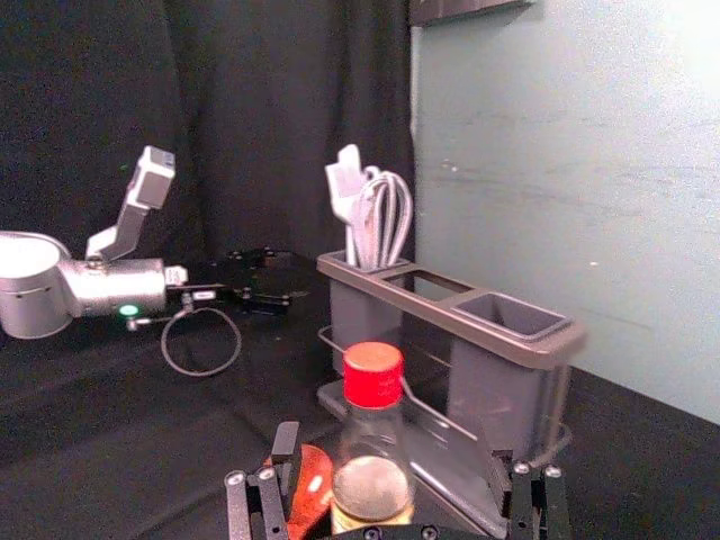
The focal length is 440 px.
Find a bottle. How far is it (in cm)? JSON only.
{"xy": [374, 483], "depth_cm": 21.9}
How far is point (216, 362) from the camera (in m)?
0.542
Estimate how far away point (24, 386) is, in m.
0.492
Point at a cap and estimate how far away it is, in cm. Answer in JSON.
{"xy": [374, 365], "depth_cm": 22.0}
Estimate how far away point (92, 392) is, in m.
0.483
